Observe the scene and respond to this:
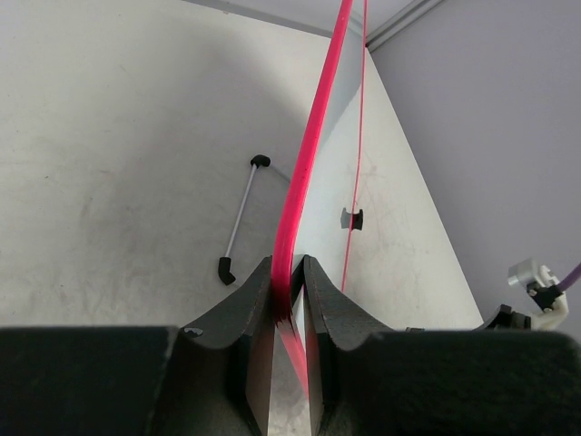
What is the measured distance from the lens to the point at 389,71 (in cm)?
78.3

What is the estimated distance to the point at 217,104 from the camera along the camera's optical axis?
40.0cm

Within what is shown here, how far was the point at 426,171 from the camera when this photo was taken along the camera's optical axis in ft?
2.590

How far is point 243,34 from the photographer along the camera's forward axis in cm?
48.1

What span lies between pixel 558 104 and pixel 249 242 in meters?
0.623

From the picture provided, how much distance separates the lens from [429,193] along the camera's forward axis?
2.608 ft

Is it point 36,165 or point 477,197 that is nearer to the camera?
point 36,165

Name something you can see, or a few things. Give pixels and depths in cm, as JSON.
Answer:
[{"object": "thin rod", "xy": [239, 217], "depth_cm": 36.6}]

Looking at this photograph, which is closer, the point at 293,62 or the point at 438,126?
the point at 293,62

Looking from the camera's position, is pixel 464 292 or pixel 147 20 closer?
pixel 147 20

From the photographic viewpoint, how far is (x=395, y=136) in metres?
0.723

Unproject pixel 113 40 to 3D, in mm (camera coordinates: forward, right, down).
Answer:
(331, -168, -172)

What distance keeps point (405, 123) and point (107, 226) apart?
2.259 ft

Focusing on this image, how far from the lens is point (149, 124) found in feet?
1.076

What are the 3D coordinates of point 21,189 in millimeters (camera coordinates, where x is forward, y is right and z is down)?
(240, -185, -23)

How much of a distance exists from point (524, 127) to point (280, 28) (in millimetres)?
486

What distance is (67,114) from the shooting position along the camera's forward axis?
0.914 feet

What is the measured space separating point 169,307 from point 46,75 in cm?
20.7
